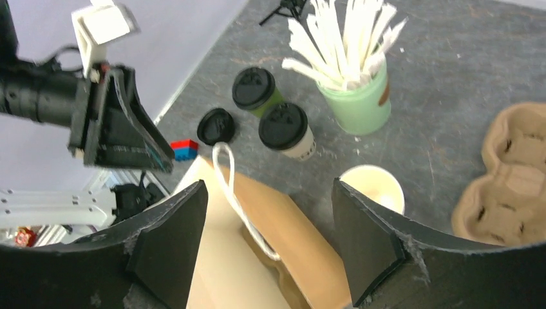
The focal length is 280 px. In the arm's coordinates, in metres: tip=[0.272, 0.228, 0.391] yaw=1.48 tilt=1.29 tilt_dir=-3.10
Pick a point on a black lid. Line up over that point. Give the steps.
Black lid: pixel (283, 121)
Going straight down, the gripper lands at: (361, 239)
Offset right in the picture: about -0.094 m
Offset up in the picture: about 0.187 m
Picture right, in the arm's axes = (cos(yaw), sin(yaw)) = (cos(1.48), sin(1.48)) = (0.091, 0.996)
Picture up, in the arm's axes = (-sin(yaw), cos(yaw)) = (-0.996, 0.091)
Move = offset right * picture right + offset up * picture up = -0.094 * (0.091, 0.996) + 0.187 * (-0.996, 0.091) = (-0.195, -0.077) m
New position = tip + move = (0.272, 0.228) + (-0.195, -0.077) = (0.077, 0.151) m
Length of the move = sqrt((-0.195)^2 + (-0.077)^2) = 0.210 m
Lined up already (within 0.02 m)? 0.210 >= 0.02, so no
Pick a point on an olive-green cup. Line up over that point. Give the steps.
Olive-green cup: pixel (358, 105)
Going straight down, the gripper lands at: (361, 239)
Offset right in the picture: about 0.031 m
Offset up in the picture: about 0.190 m
Picture right, in the arm's axes = (cos(yaw), sin(yaw)) = (cos(1.48), sin(1.48)) = (0.091, 0.996)
Picture up, in the arm's axes = (-sin(yaw), cos(yaw)) = (-0.996, 0.091)
Move = offset right * picture right + offset up * picture up = 0.031 * (0.091, 0.996) + 0.190 * (-0.996, 0.091) = (-0.186, 0.048) m
New position = tip + move = (0.272, 0.228) + (-0.186, 0.048) = (0.086, 0.276) m
Length of the move = sqrt((-0.186)^2 + 0.048^2) = 0.192 m
Lined up already (within 0.02 m)? 0.192 >= 0.02, so no
